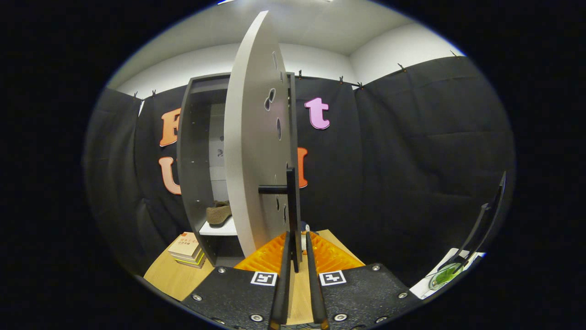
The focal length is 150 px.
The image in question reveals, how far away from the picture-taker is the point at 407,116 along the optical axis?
0.663 meters

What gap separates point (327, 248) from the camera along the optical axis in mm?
103

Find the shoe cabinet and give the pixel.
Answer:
[194, 169]

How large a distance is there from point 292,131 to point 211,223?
0.418 meters

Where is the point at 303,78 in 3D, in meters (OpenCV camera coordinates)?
(0.046, -0.768, 0.889)

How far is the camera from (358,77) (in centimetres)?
101.0

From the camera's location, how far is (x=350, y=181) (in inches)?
39.50

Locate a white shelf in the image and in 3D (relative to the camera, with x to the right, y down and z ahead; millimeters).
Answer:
(222, 231), at (-237, 221, 403)

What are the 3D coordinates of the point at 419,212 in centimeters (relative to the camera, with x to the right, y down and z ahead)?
(73.8, 28.6, 64.5)

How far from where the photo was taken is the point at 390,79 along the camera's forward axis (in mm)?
677

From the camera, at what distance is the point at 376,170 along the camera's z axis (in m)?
0.931

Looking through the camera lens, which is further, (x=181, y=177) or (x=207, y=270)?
(x=207, y=270)

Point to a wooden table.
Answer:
[169,275]

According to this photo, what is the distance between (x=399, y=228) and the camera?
2.483ft

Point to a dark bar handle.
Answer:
(291, 206)

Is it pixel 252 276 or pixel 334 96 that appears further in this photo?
pixel 334 96

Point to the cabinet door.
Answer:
(249, 151)

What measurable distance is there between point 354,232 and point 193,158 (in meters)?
1.201

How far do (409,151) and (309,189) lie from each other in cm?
69.6

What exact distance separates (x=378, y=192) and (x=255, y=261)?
3.389ft

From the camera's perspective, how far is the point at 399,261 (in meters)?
0.689

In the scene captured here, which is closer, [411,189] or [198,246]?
[198,246]
